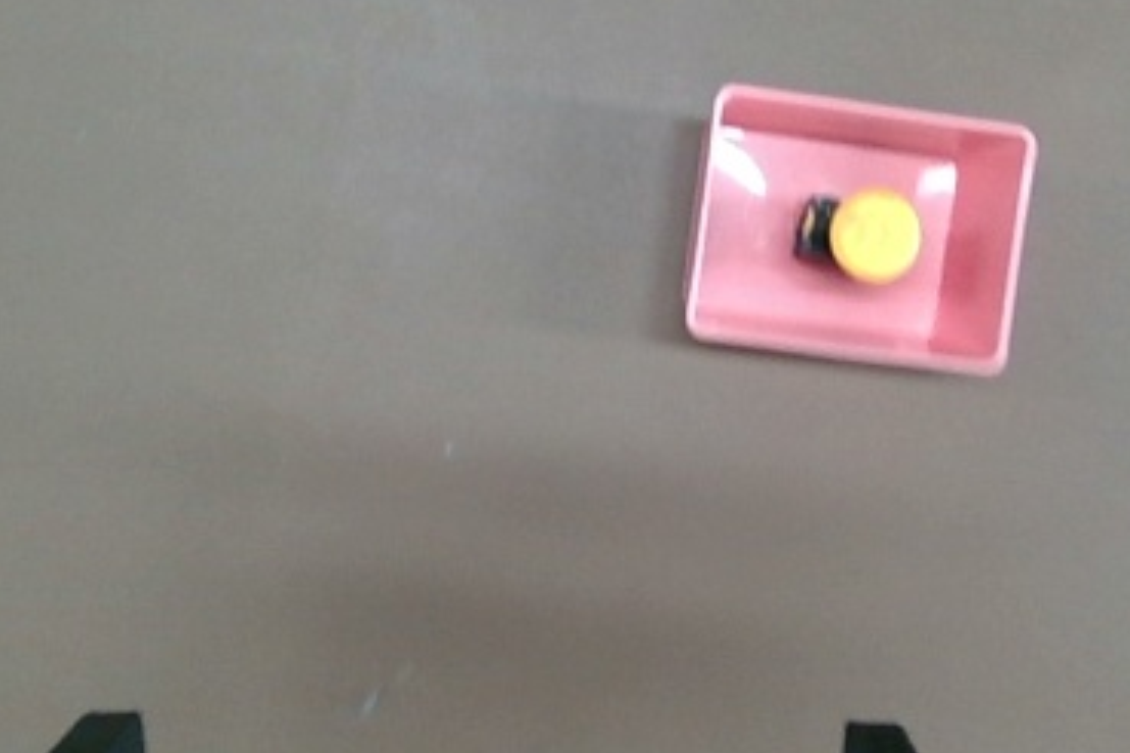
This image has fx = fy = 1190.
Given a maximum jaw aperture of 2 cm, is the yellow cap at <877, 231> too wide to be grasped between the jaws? yep
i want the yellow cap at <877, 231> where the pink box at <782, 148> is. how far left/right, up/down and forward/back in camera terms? 2.7 cm to the left, 4.6 cm up and 8.0 cm forward
